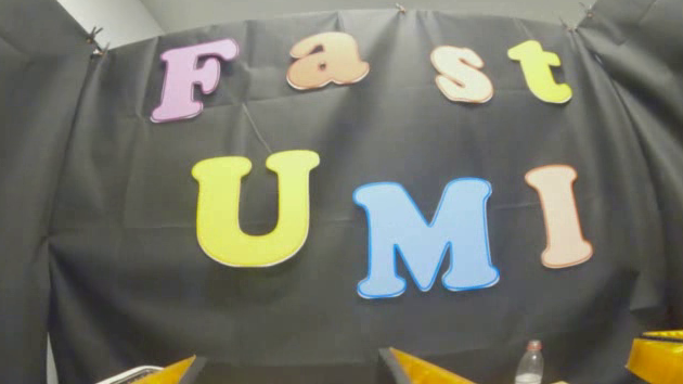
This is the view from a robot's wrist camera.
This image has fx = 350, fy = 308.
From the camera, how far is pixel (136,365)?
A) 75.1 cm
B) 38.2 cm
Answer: A)
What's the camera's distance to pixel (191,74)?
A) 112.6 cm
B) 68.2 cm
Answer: A)
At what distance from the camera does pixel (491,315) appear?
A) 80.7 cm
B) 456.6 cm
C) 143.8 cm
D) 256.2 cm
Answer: A)
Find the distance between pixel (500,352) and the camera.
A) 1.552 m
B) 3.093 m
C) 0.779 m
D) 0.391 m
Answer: C)
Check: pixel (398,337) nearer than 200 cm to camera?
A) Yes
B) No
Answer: A)
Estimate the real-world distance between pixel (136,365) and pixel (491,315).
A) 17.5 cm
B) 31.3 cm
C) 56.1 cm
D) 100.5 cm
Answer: D)
